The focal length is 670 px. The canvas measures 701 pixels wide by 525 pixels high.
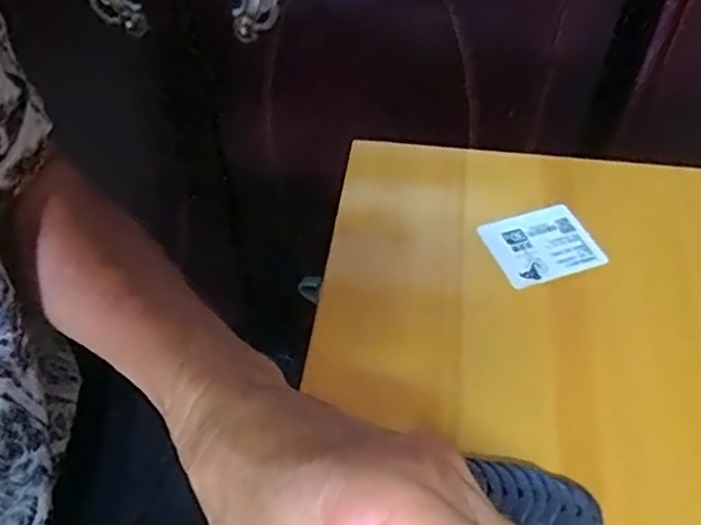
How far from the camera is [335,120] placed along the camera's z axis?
0.580m

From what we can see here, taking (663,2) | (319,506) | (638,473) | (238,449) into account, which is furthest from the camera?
(663,2)

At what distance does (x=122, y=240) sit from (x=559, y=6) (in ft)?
1.310

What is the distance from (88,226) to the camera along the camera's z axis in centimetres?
31.1

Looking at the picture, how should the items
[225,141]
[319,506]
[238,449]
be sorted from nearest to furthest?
[319,506] → [238,449] → [225,141]

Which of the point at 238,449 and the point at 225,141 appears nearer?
the point at 238,449

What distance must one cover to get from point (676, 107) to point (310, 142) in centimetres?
30.7

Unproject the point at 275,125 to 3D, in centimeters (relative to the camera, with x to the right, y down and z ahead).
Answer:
(-6.7, -12.2, 59.6)

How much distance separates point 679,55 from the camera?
50.9 centimetres

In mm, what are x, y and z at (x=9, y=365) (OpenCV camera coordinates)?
(-150, 46, 294)

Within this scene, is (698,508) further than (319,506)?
Yes

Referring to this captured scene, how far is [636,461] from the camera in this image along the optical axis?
29.7 centimetres

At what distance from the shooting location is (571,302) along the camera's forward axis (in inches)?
14.01

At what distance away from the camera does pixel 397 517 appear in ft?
0.544

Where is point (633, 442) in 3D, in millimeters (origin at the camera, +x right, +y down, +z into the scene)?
(127, 81, 302)

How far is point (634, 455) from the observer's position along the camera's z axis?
29.9 cm

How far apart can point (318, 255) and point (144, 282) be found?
37.7cm

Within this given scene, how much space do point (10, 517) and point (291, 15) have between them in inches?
15.89

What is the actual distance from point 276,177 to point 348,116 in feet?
0.310

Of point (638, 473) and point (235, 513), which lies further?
point (638, 473)

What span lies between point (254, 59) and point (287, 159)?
0.308 ft

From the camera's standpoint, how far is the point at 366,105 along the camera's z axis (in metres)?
0.565

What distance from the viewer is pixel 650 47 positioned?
516 mm
